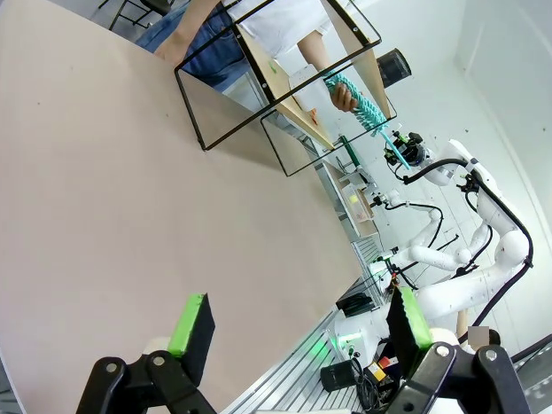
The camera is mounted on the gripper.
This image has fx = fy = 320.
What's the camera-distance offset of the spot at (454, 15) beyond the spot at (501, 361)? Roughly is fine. 2.3 m
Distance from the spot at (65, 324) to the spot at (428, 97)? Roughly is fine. 4.1 m
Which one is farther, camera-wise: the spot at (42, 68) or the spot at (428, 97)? the spot at (428, 97)
